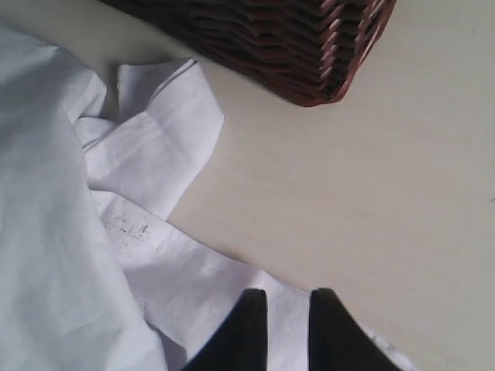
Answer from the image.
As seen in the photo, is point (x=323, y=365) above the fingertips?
No.

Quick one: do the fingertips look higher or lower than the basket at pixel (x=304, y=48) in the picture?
Lower.

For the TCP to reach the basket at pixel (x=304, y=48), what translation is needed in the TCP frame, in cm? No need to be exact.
1 cm right, 7 cm up and 15 cm forward.

